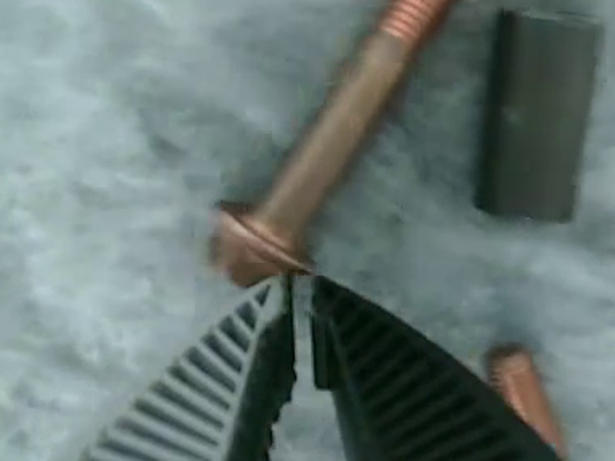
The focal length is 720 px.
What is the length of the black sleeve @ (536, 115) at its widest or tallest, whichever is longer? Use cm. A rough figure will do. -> 4 cm.
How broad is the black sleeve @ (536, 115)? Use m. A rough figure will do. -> 0.02 m.
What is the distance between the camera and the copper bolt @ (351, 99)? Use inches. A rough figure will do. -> 5 in.
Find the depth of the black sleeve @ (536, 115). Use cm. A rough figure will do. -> 13 cm.
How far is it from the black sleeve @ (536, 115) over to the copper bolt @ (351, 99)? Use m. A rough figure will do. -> 0.03 m.
